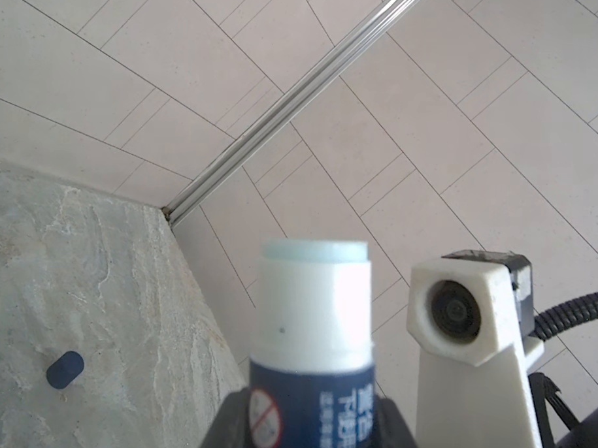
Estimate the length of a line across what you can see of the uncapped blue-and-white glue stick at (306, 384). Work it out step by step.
Actual size ≈ 2.3 cm
Edge pixels: (249, 384), (374, 384)
Size in the image = 374 - 249 = 125 px
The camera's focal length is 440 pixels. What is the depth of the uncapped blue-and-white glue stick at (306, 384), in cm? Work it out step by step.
Depth = focal length * actual size / size in the image = 440 * 2.3 / 125 = 8.1 cm
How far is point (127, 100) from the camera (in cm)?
67.2
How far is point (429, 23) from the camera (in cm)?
82.5
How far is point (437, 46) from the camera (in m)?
0.81
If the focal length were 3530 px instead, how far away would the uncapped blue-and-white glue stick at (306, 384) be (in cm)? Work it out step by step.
Depth = focal length * actual size / size in the image = 3530 * 2.3 / 125 = 65.0 cm
